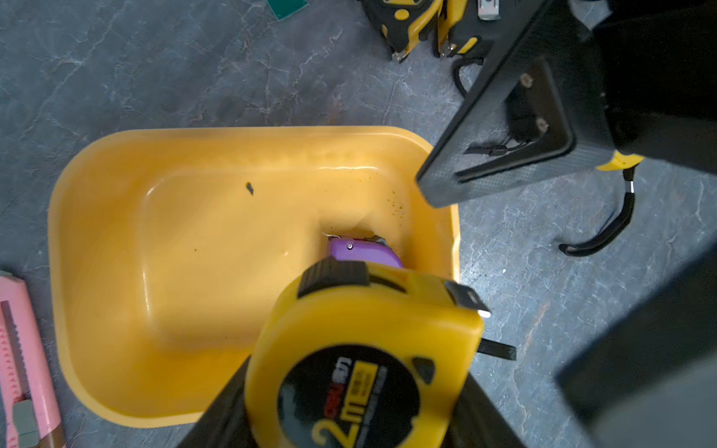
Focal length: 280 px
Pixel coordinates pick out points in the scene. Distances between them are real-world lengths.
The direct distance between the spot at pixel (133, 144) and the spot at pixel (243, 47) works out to 11 centimeters.
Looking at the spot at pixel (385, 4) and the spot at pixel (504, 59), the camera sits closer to the spot at pixel (504, 59).
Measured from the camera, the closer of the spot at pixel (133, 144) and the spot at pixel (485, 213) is the spot at pixel (133, 144).
